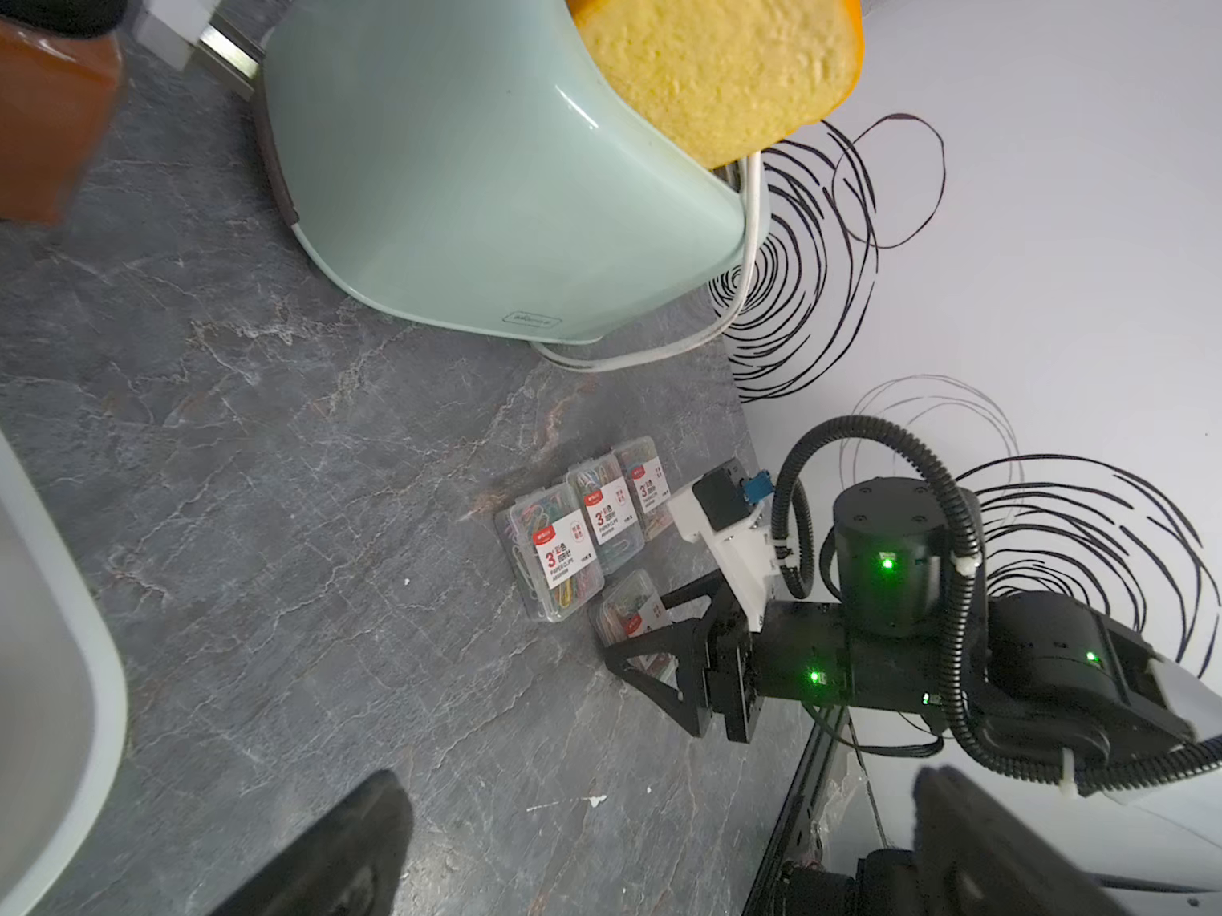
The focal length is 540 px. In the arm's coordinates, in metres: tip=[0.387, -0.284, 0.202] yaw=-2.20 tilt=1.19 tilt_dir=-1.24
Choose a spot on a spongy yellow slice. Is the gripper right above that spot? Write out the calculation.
Spongy yellow slice: pixel (732, 71)
Going straight down, the gripper lands at: (227, 761)
Offset right in the image ≈ 0.036 m
Offset up in the image ≈ 0.228 m
Image right, in the arm's axes = (cos(yaw), sin(yaw)) = (cos(-2.20), sin(-2.20)) = (-0.589, -0.808)
Image up, in the arm's axes = (-sin(yaw), cos(yaw)) = (0.808, -0.589)
Move = offset right × image right + offset up × image up = 0.036 × (-0.589, -0.808) + 0.228 × (0.808, -0.589) = (0.163, -0.163) m
Goal = tip + move = (0.387, -0.284) + (0.163, -0.163) = (0.550, -0.447) m
Length of the move = √(0.163² + (-0.163)²) = 0.231 m
Lined up (within 0.02 m)? 0.231 ≥ 0.02, so no
